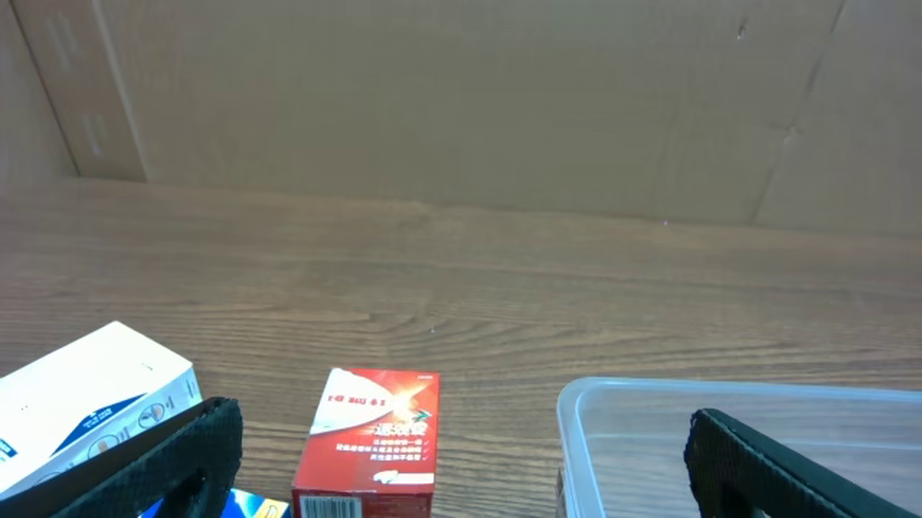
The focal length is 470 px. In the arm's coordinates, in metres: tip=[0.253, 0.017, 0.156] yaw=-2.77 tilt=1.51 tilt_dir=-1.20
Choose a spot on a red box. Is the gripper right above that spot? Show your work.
Red box: pixel (366, 469)
Going straight down, the gripper lands: below the picture
Offset right in the picture ≈ -0.039 m
Offset up in the picture ≈ 0.092 m
Picture right, in the arm's axes = (cos(yaw), sin(yaw)) = (cos(-2.77), sin(-2.77)) = (-0.932, -0.363)
Picture up, in the arm's axes = (-sin(yaw), cos(yaw)) = (0.363, -0.932)
Move = offset right × picture right + offset up × picture up = -0.039 × (-0.932, -0.363) + 0.092 × (0.363, -0.932) = (0.070, -0.072) m
Target = tip + move = (0.253, 0.017) + (0.070, -0.072) = (0.323, -0.055) m
Distance to move = √(0.070² + (-0.072)²) = 0.100 m
Lined up (within 0.02 m)? 0.100 ≥ 0.02, so no
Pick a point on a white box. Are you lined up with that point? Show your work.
White box: pixel (113, 383)
Going straight down, the gripper lands: below the picture
Offset right in the picture ≈ -0.194 m
Offset up in the picture ≈ 0.133 m
Picture right, in the arm's axes = (cos(yaw), sin(yaw)) = (cos(-2.77), sin(-2.77)) = (-0.932, -0.363)
Picture up, in the arm's axes = (-sin(yaw), cos(yaw)) = (0.363, -0.932)
Move = offset right × picture right + offset up × picture up = -0.194 × (-0.932, -0.363) + 0.133 × (0.363, -0.932) = (0.229, -0.054) m
Target = tip + move = (0.253, 0.017) + (0.229, -0.054) = (0.482, -0.037) m
Distance to move = √(0.229² + (-0.054)²) = 0.235 m
Lined up (within 0.02 m)? 0.235 ≥ 0.02, so no
